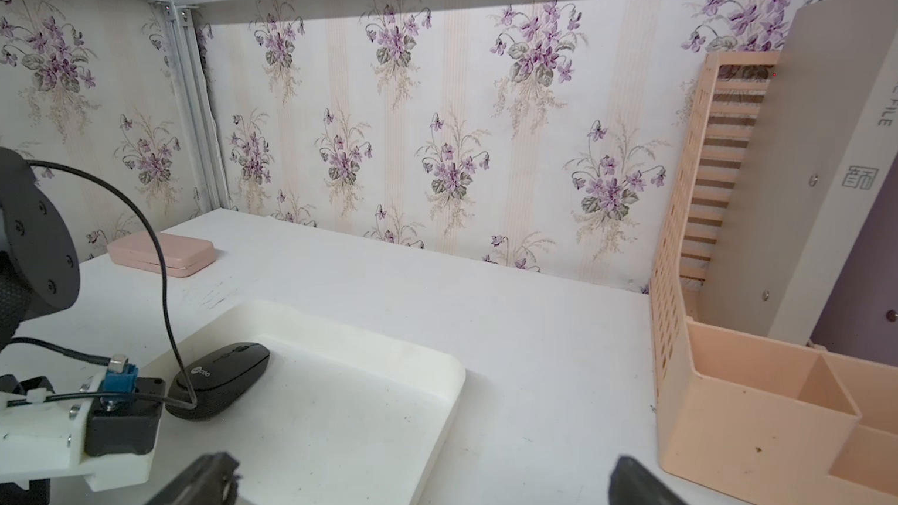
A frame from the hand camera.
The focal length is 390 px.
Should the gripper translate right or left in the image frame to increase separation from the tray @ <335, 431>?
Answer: right
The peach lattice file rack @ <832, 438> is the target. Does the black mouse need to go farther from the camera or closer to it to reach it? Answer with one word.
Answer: closer
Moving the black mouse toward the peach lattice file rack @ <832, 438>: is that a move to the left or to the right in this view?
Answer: right
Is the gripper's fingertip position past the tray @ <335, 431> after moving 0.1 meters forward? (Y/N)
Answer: N
